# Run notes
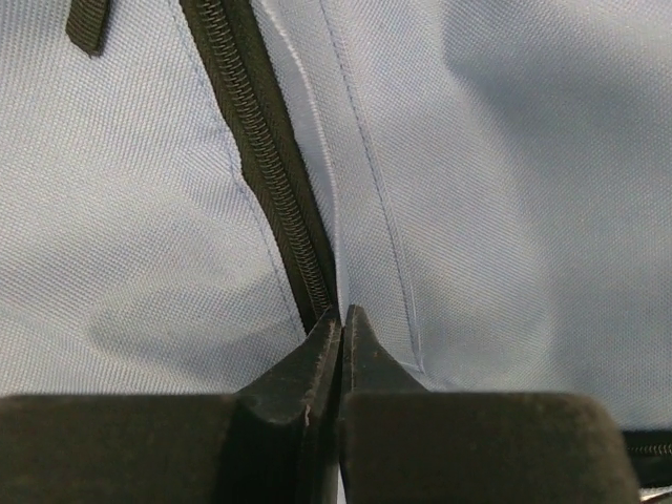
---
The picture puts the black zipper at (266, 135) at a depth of 14 centimeters.
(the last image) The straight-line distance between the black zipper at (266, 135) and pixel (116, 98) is 4 centimeters.
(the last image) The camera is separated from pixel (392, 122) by 14 centimeters.
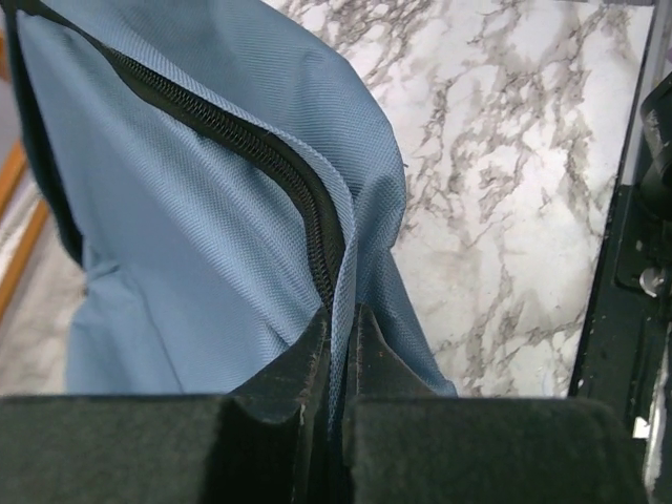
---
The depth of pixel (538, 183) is 46 centimeters.
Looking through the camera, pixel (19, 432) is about 3 centimeters away.
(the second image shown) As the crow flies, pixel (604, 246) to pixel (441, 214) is 16 centimeters.
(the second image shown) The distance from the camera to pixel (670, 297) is 37 centimeters.
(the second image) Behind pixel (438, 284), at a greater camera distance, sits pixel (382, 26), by 17 centimeters.
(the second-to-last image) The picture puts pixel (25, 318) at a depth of 15 centimeters.
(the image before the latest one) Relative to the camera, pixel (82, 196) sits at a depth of 14 centimeters.
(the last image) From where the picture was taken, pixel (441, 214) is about 48 centimeters away.
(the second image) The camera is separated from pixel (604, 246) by 42 centimeters.
